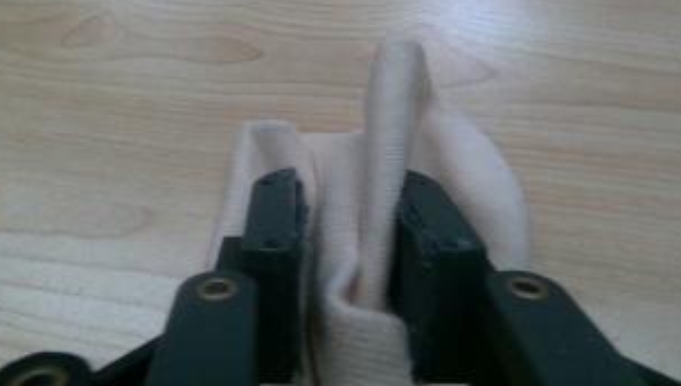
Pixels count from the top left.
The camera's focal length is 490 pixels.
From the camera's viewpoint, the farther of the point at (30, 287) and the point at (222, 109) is the point at (222, 109).
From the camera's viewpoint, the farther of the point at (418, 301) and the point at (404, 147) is the point at (404, 147).
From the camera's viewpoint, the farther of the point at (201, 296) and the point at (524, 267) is the point at (524, 267).
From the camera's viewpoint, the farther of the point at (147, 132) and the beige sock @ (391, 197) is the point at (147, 132).
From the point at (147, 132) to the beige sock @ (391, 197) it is 7.4 cm.
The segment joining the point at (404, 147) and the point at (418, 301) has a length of 3.3 cm.
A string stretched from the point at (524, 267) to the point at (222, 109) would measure 8.5 cm.
